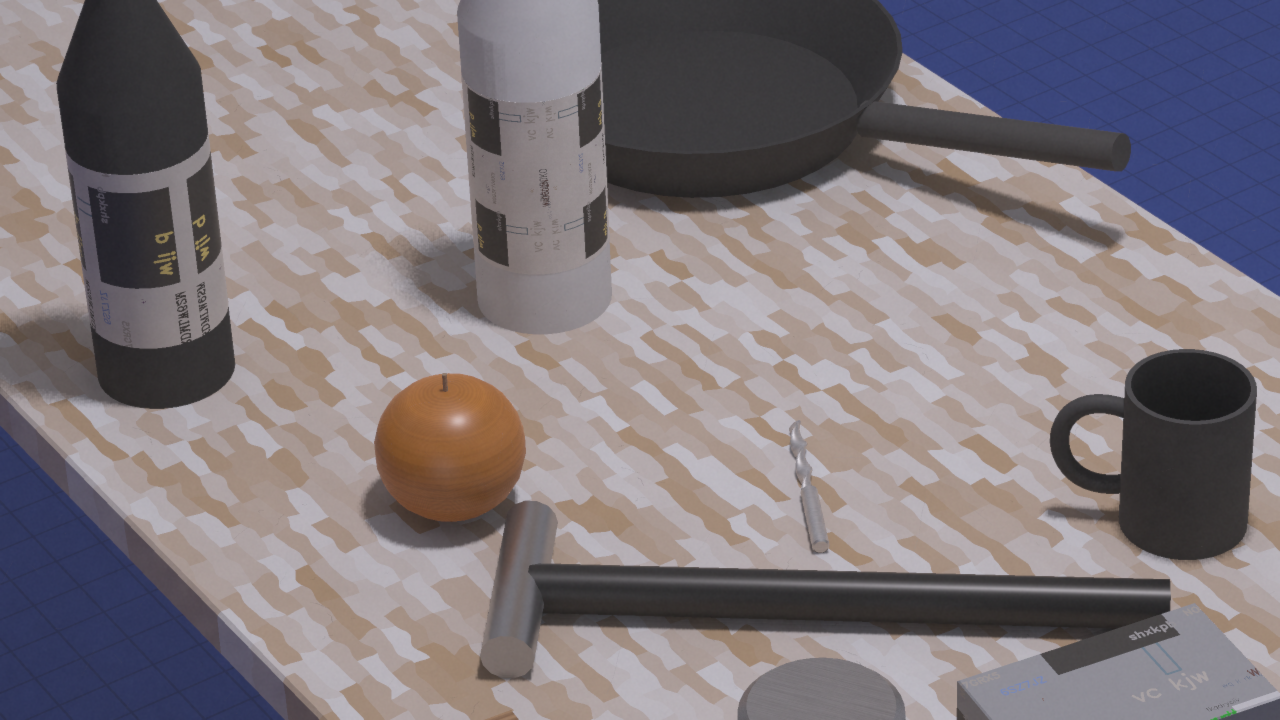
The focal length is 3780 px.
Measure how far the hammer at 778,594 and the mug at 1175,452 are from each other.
Around 0.7 ft.
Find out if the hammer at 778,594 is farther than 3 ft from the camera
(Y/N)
Y.
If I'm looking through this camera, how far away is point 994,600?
Around 6.1 ft.
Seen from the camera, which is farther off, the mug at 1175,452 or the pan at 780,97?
The pan.
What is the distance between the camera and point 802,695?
Around 5.5 ft.
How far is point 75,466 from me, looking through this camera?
Around 6.6 ft.
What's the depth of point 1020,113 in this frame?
Around 13.4 ft.
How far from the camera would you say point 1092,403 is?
Around 6.2 ft.
